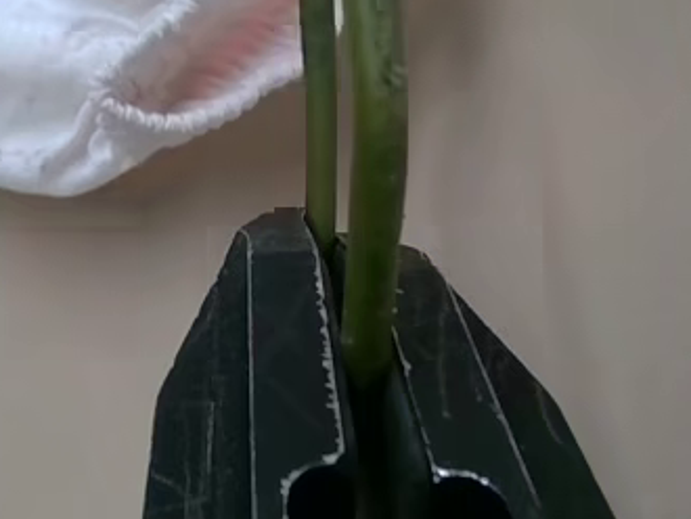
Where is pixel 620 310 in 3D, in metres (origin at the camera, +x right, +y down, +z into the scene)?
(0.050, 0.009, 0.157)

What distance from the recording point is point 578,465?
2.52 inches

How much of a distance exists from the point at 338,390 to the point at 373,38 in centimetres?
2.6

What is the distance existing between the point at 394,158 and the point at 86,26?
12.1 centimetres

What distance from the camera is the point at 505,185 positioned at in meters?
0.166

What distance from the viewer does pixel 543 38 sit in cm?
17.0

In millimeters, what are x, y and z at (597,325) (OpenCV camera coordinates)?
(45, 12, 157)

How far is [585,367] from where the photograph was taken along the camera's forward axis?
0.154m

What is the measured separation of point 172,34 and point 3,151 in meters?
0.050

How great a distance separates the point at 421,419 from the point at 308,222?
32 millimetres

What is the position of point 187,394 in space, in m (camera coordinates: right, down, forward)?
(-0.012, 0.010, 0.064)

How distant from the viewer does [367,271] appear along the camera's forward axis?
0.219 feet

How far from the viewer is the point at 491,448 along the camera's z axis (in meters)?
0.063

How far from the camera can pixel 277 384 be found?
63 millimetres

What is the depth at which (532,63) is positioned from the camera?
169mm

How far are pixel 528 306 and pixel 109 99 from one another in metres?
0.085

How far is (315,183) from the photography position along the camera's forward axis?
9.0cm

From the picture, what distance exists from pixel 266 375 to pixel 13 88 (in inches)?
4.92
